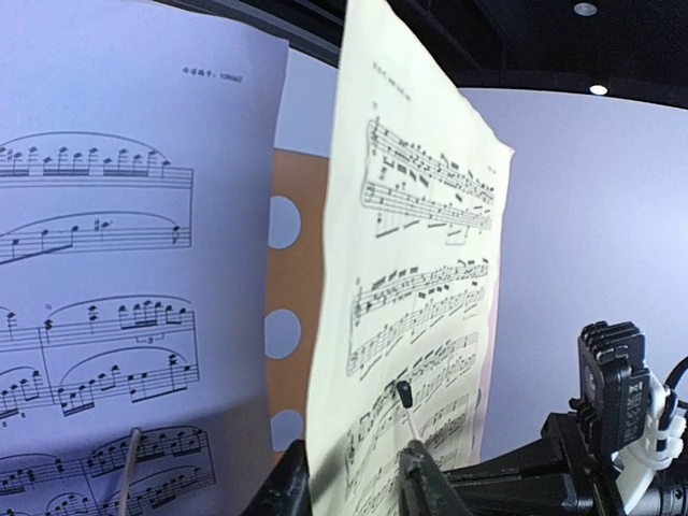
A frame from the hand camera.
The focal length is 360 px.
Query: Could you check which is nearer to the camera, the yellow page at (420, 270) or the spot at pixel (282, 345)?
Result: the yellow page at (420, 270)
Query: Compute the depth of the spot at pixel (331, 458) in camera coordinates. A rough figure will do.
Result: about 8 centimetres
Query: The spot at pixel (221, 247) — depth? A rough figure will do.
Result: about 12 centimetres
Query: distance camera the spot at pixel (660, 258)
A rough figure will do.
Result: about 44 centimetres
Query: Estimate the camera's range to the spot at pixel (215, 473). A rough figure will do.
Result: about 12 centimetres
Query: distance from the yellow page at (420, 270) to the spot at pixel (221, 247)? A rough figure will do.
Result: about 7 centimetres
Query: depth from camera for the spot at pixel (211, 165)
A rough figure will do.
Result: about 11 centimetres
